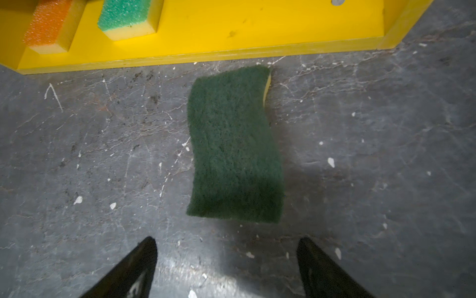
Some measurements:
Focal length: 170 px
Input: Cutting a strip off one side of this photo to lose the orange sponge at [57, 15] but keep the dark-green sponge at [238, 184], which side should I cut, right or left?
Output: Left
Input: After mirroring the image top-to-bottom, which would appear higher, the orange sponge at [57, 15] or the dark-green sponge at [238, 184]?
Output: The dark-green sponge
Input: To give the dark-green sponge at [238, 184] more sideways clearance from the orange sponge at [57, 15], which way should the dark-green sponge at [238, 184] be slid in the image, left or right?
Output: Right
Input: Rotating the picture 90 degrees counterclockwise, which would sit farther left, the dark-green sponge at [238, 184] or the orange sponge at [57, 15]?
Output: The orange sponge
Input: If the camera focused exactly on the dark-green sponge at [238, 184], would the orange sponge at [57, 15] be blurred because it lies behind the focus or in front of the focus?
Output: Behind the focus
